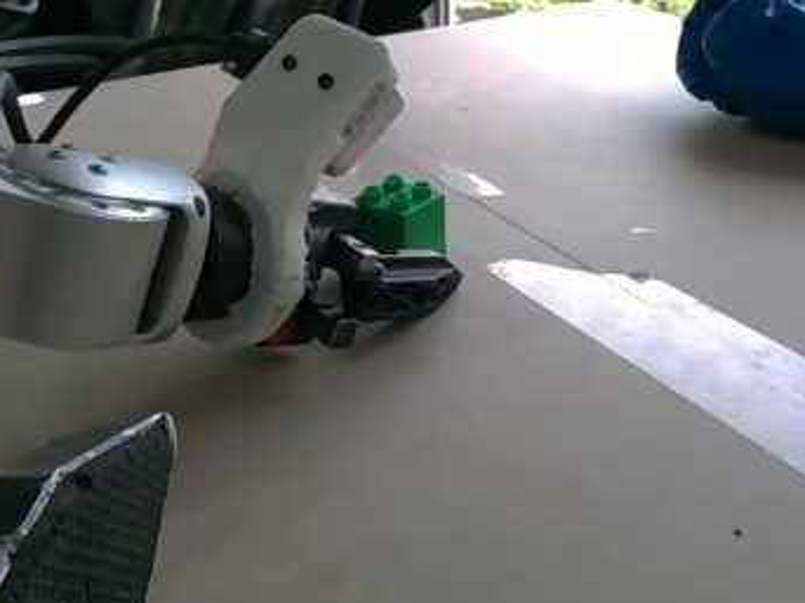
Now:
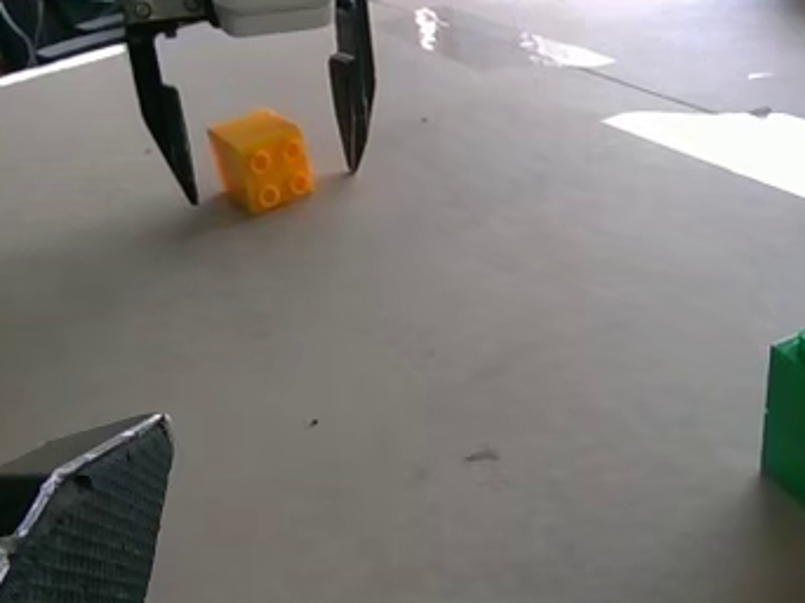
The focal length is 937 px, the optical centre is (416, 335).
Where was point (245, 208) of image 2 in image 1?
hidden
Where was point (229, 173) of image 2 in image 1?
hidden
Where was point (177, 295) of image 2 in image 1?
[11, 436]
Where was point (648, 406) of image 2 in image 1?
out of view
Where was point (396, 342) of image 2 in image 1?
[233, 526]
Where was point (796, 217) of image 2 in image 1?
[656, 412]
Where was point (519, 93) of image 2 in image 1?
hidden
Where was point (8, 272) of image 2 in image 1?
out of view
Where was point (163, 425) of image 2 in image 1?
on the gripper
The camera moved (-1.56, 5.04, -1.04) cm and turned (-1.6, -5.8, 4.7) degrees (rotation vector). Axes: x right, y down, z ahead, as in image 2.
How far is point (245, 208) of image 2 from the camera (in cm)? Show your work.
Match in image 1: hidden, so can't triangulate
Depth ≈ 39.7 cm
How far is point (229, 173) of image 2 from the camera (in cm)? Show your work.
Match in image 1: hidden, so can't triangulate
Depth ≈ 39.8 cm
